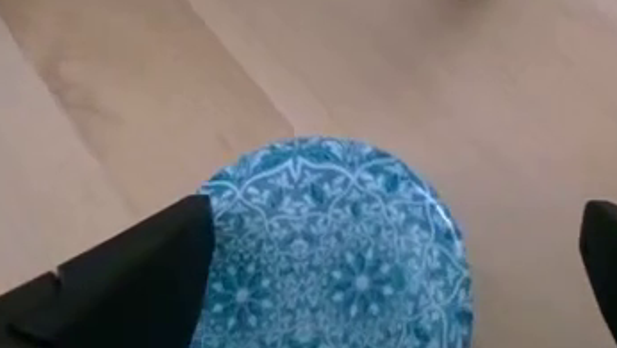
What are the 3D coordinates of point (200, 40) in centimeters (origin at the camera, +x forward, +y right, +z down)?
(17.3, -3.2, -4.0)

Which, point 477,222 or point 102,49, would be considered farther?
point 102,49

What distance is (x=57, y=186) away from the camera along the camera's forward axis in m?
0.164

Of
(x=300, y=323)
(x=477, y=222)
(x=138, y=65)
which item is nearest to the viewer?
(x=300, y=323)

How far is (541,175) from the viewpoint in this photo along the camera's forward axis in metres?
0.154

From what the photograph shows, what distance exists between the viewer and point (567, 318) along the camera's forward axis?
14.4cm

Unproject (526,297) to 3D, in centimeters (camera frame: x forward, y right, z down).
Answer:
(14.6, 5.6, 3.1)

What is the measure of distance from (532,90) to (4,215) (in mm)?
150

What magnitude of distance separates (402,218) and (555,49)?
89mm

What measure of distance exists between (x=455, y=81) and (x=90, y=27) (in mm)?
111

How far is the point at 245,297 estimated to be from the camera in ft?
0.359

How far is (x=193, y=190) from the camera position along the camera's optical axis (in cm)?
16.1

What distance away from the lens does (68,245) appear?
0.521ft

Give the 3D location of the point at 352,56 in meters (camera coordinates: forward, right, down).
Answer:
(0.168, 0.013, -0.035)

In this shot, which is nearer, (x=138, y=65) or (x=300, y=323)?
(x=300, y=323)

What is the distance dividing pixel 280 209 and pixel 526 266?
0.073 metres

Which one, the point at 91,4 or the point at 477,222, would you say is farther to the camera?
the point at 91,4

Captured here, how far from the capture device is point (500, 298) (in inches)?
5.77

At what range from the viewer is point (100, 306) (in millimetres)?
70

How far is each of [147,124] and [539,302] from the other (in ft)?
0.381

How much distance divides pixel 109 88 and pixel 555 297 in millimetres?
135

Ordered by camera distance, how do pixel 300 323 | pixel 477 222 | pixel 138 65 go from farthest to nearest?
1. pixel 138 65
2. pixel 477 222
3. pixel 300 323

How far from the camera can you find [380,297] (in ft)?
0.362
